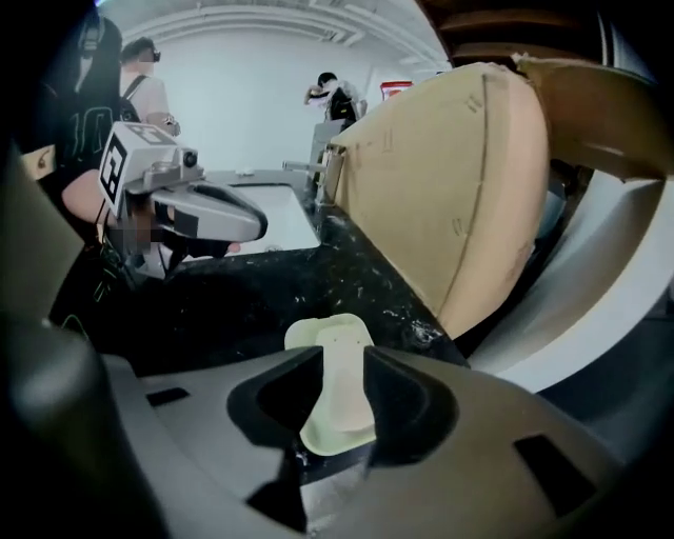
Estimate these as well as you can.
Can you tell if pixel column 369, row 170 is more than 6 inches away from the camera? Yep.
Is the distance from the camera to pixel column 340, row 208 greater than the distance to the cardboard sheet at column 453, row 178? Yep.
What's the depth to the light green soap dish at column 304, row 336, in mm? Roughly 159 millimeters.
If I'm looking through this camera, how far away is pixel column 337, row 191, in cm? Roughly 43.3 centimeters.
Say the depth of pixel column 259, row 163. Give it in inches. Roughly 47.3 inches.
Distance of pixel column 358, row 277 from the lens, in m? Roughly 0.246 meters.
